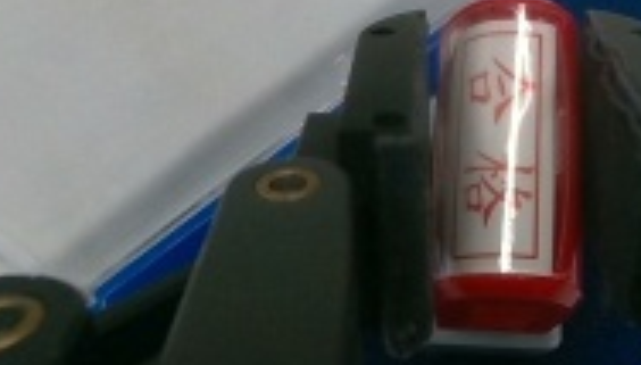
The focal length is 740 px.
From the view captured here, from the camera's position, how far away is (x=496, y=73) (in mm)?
103

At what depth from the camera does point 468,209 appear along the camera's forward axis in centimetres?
10.0

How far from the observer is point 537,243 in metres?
0.096

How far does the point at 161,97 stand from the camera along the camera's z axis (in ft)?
0.564

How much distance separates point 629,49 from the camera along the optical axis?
93 mm

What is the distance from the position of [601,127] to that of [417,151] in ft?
0.096

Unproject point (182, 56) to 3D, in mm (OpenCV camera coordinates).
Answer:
(-30, -29, 174)

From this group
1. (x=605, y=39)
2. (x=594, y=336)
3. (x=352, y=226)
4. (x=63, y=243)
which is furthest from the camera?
(x=63, y=243)

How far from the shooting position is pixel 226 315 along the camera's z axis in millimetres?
65

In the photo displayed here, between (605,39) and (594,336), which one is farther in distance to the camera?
(594,336)

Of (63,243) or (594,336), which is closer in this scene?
(594,336)

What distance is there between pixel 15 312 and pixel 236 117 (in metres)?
0.102

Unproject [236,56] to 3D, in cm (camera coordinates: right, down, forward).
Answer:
(-1.8, -2.9, 17.2)

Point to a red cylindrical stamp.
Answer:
[509, 162]

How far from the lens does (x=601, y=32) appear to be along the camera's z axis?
99 millimetres

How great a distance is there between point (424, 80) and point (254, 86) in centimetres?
7.9

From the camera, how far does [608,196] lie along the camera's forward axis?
0.092 meters

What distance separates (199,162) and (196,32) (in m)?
0.031
